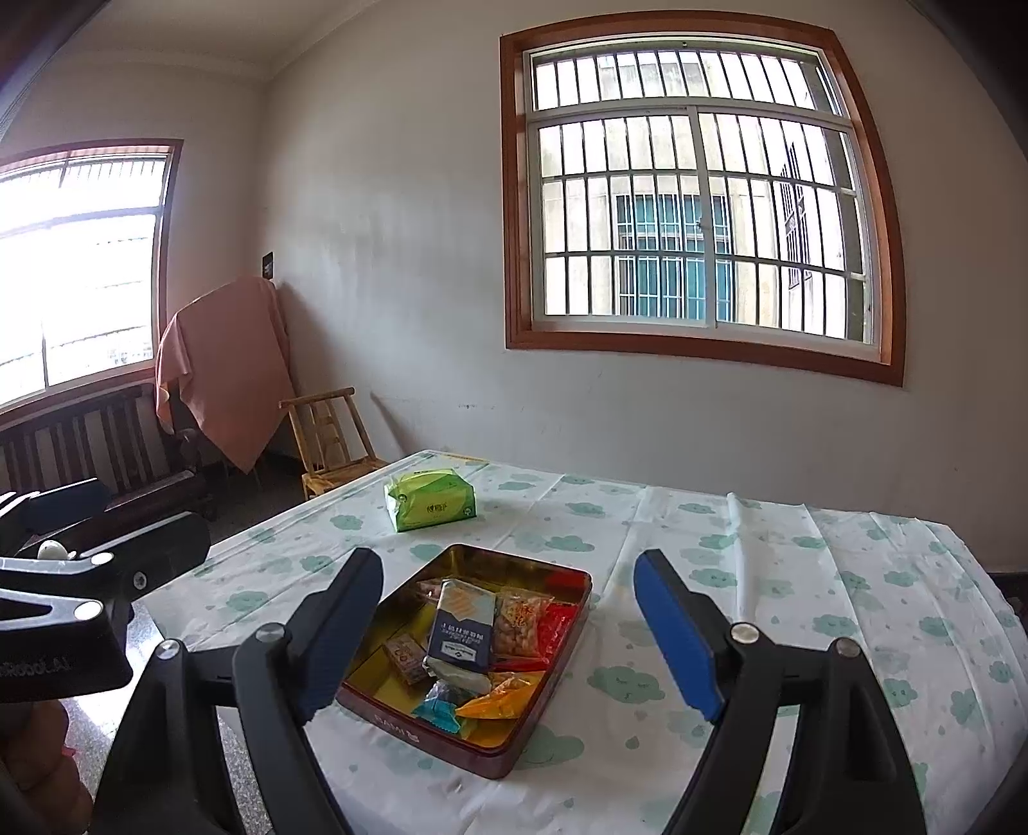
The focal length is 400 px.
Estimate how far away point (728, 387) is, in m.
1.18
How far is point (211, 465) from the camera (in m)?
1.98
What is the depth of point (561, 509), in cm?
66.0
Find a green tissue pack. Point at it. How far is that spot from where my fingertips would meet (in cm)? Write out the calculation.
Where the fingertips would meet: at (510, 553), depth ≈ 12.9 cm
Green tissue pack: at (430, 497), depth ≈ 60.5 cm
Forward = object depth - fingertip depth = 60.5 - 12.9 = 47.6 cm
Right of the fingertips ≈ -12.0 cm
Down from the fingertips ≈ 4.6 cm
Distance = sqrt(forward^2 + right^2 + down^2) = sqrt(47.6^2 + (-12.0)^2 + 4.6^2) = 49.3 cm
